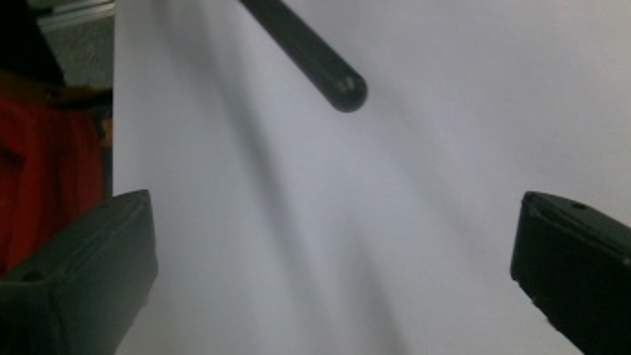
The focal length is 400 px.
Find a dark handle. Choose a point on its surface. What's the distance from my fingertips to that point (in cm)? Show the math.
Where the fingertips would meet: pixel (328, 202), depth: about 11.2 cm
Dark handle: pixel (326, 68), depth: about 11.4 cm
Forward = object depth - fingertip depth = 11.4 - 11.2 = 0.2 cm
Right of the fingertips: about 0.0 cm
Down from the fingertips: about -3.9 cm
Distance = sqrt(forward^2 + right^2 + down^2) = sqrt(0.2^2 + 0.0^2 + (-3.9)^2) = 3.9 cm
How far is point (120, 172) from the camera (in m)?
0.209
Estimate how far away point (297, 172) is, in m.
0.203
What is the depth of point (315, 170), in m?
0.203
